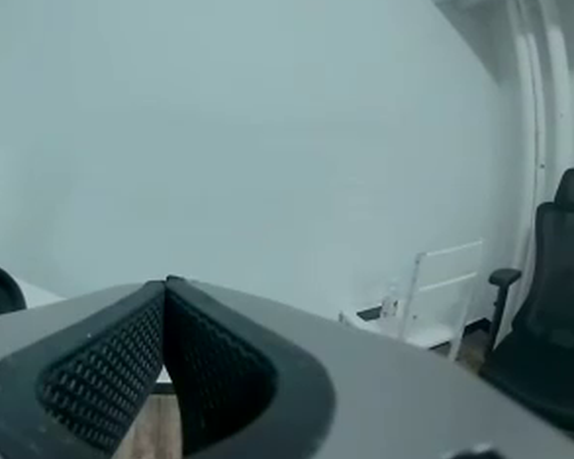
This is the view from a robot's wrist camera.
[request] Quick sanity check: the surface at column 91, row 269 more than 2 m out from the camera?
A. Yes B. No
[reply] B
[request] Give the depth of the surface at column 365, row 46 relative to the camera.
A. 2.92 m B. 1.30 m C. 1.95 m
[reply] B
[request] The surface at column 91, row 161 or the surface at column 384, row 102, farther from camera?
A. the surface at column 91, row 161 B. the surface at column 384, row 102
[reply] B
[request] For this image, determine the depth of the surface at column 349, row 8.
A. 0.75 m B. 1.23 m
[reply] B
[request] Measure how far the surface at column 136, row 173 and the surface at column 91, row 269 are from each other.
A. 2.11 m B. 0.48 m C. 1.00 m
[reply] B
